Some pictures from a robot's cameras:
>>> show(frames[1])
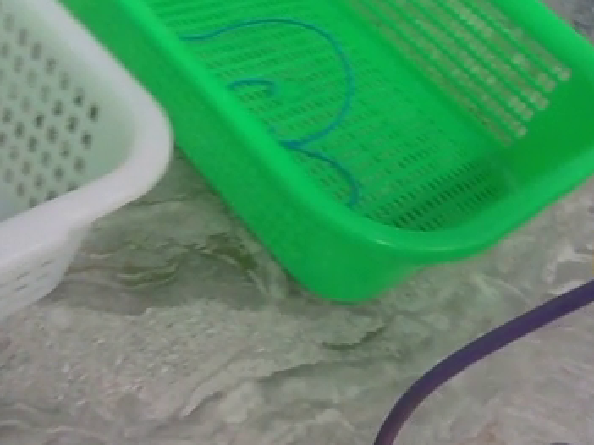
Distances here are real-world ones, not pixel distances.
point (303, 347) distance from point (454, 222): 140 mm
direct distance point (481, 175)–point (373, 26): 150 mm
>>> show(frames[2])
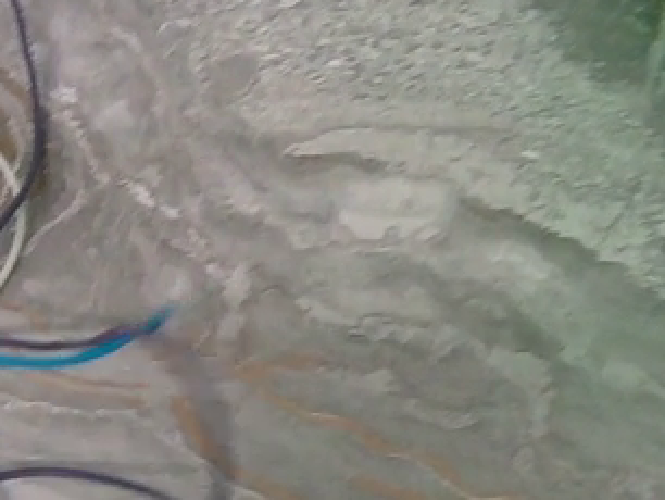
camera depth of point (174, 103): 197 mm
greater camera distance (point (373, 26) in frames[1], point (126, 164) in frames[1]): point (373, 26) in frames[1]
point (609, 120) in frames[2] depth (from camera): 187 mm
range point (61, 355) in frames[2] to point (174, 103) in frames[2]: 63 mm
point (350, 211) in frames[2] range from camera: 184 mm
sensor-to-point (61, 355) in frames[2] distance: 176 mm
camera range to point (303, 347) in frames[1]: 336 mm
